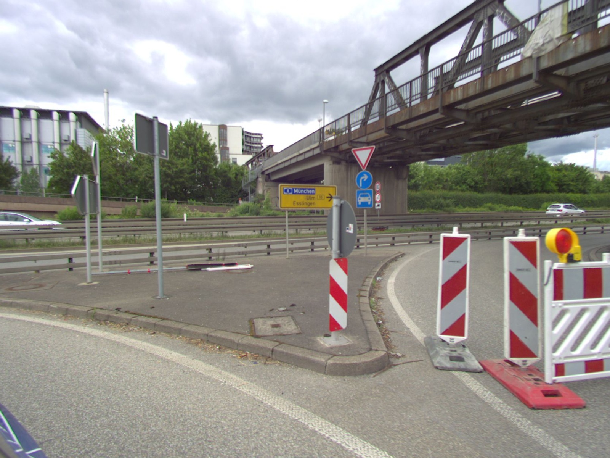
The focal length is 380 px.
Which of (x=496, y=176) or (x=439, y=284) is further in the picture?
(x=496, y=176)

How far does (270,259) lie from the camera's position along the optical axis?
38.8 ft

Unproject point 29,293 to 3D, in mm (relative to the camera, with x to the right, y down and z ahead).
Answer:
(-5166, 1174, 7129)

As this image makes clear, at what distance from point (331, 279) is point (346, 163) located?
85.7 feet

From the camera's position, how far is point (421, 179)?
7393cm

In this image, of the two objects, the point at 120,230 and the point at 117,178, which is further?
the point at 117,178

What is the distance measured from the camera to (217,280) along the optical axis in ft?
26.2

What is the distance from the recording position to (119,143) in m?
50.7

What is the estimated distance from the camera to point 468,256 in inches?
152

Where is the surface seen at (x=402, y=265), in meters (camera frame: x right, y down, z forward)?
(2.88, 1.06, 11.31)

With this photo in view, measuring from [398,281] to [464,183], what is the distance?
7593 cm

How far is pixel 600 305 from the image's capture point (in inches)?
245

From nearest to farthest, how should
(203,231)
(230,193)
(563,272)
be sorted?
(563,272) < (203,231) < (230,193)

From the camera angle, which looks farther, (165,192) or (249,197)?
(249,197)

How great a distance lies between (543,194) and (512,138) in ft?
219

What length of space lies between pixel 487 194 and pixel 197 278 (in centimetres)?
8259

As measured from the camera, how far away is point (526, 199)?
76.3m

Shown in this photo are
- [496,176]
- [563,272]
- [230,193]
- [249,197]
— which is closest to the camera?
[563,272]

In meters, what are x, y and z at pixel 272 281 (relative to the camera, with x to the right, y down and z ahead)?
(-0.66, 1.05, 7.81)

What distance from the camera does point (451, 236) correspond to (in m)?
3.89

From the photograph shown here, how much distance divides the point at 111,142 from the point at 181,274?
50.5 meters

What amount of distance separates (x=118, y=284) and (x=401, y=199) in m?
31.0

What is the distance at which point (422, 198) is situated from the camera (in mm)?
65736
